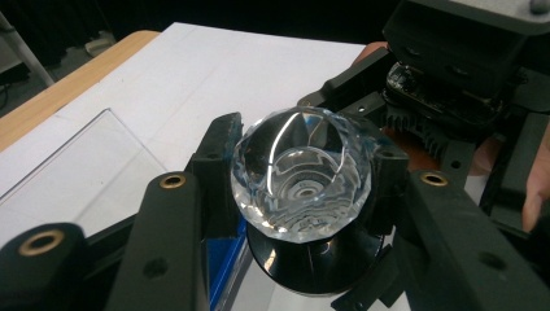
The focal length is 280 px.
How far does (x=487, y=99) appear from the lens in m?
0.11

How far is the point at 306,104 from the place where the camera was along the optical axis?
153 mm

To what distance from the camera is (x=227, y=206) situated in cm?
8.4

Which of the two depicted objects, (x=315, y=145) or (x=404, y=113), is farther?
(x=404, y=113)

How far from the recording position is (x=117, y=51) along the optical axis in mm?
500

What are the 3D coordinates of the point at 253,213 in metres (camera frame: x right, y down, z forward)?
(-0.006, 0.016, 0.080)

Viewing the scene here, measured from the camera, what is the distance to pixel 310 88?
0.37 metres

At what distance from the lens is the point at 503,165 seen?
4.21 inches

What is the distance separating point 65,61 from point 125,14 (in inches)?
35.89

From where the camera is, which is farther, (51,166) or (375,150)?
(51,166)

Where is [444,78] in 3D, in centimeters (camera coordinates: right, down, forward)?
(6.9, -3.2, 11.5)

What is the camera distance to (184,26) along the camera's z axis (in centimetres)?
52.3

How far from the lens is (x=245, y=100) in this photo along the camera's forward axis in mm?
362

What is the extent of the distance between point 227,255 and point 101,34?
237.6 cm

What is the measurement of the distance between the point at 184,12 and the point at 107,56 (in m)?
0.53

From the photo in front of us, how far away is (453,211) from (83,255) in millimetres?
83

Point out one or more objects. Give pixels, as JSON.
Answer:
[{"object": "clear faceted crystal", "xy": [301, 175]}]

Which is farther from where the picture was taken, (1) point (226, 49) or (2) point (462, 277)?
(1) point (226, 49)
